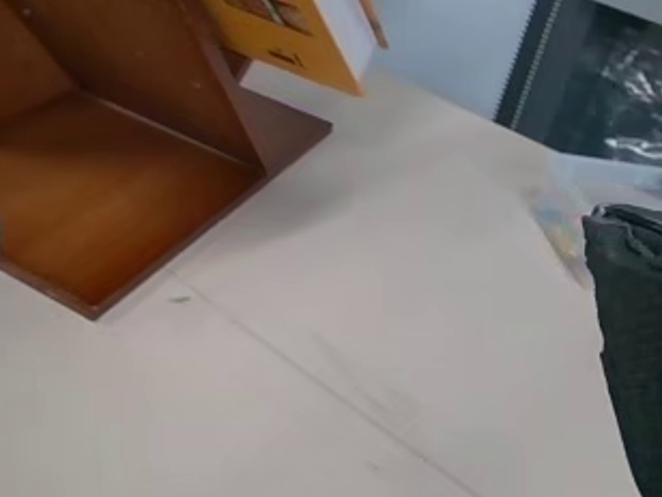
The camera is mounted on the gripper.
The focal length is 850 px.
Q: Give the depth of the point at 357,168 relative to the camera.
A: Depth: 0.618 m.
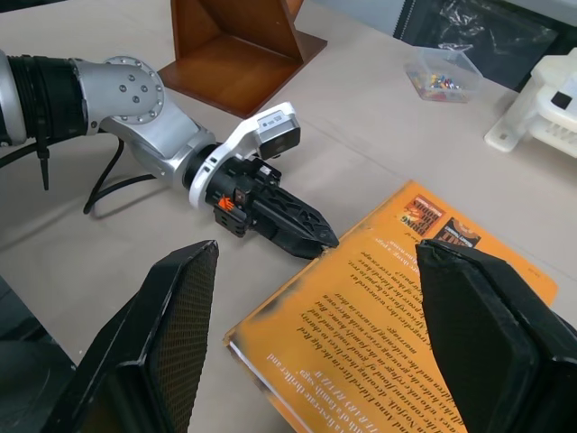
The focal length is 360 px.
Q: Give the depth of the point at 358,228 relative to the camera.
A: Depth: 0.325 m.
